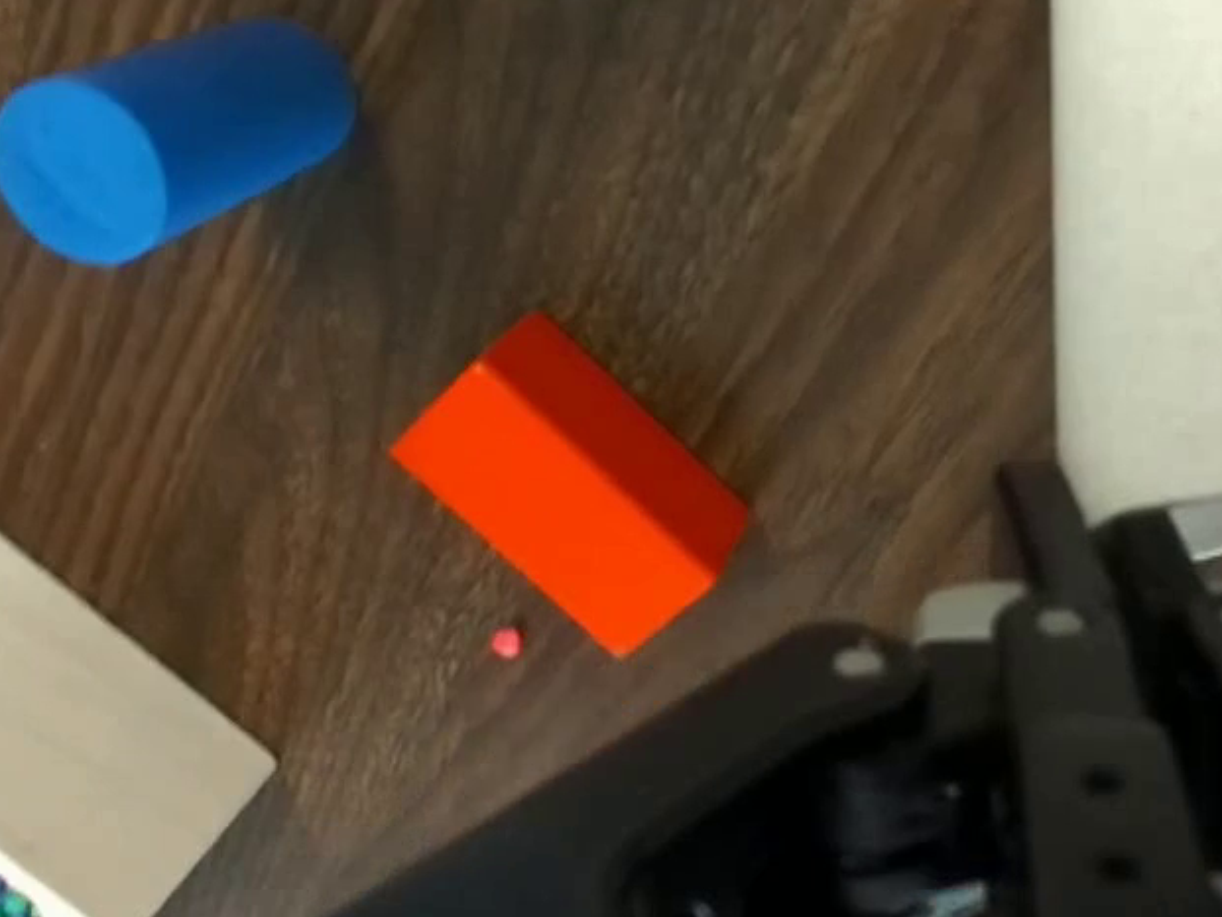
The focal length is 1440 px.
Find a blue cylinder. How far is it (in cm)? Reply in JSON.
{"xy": [142, 140], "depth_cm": 21.7}
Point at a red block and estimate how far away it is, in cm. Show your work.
Position in the image: (544, 455)
Endpoints: (461, 378), (694, 599)
Apparent span = √((694 - 461)² + (599 - 378)²) = 321 px
Real span ≈ 5.9 cm
Distance from the camera = focal length × real span / apparent span = 1440 × 5.9 / 321 = 26.5 cm
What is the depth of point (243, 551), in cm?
32.8
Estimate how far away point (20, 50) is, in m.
0.284
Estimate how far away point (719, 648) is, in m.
0.311
